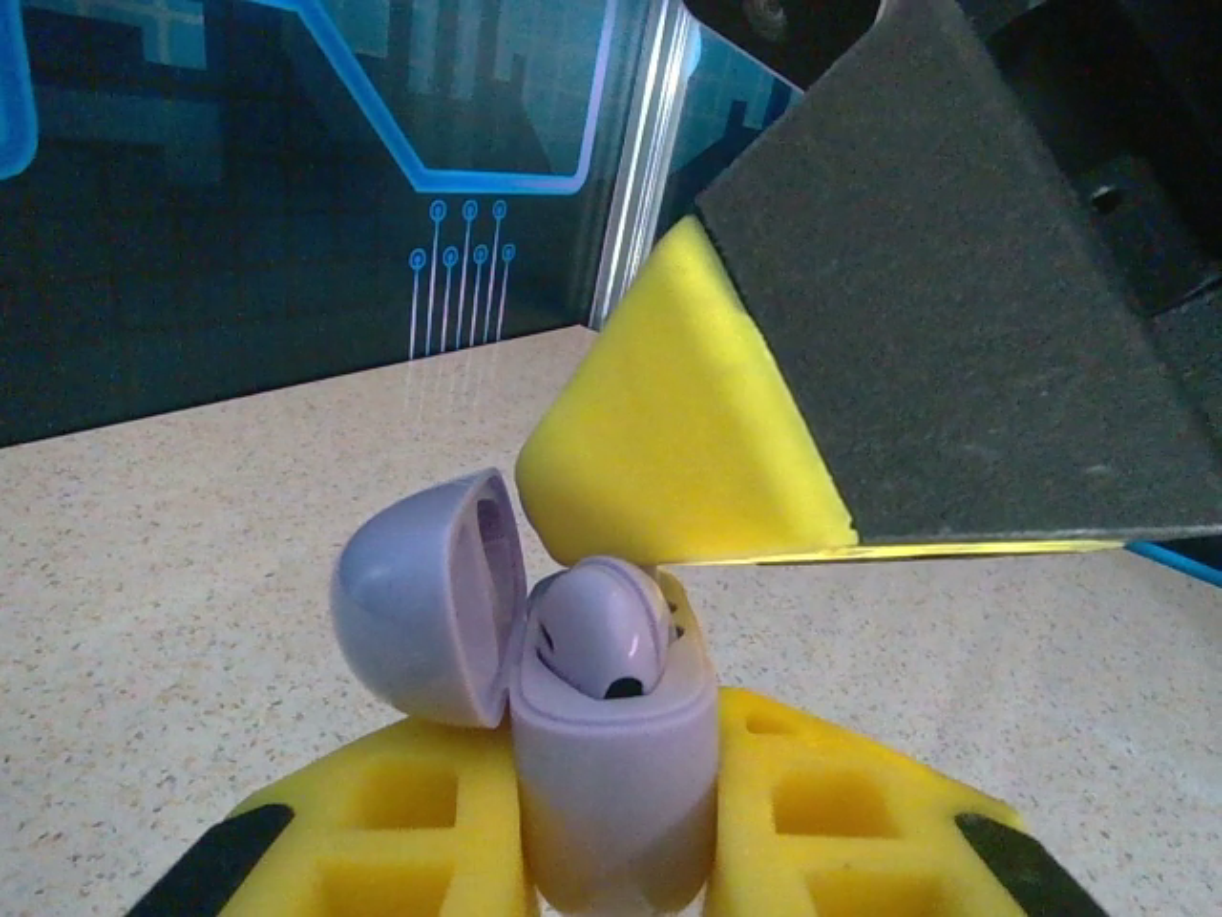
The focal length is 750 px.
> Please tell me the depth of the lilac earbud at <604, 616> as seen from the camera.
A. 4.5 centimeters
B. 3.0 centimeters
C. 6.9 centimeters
C
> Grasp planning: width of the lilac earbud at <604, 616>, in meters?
0.013 meters
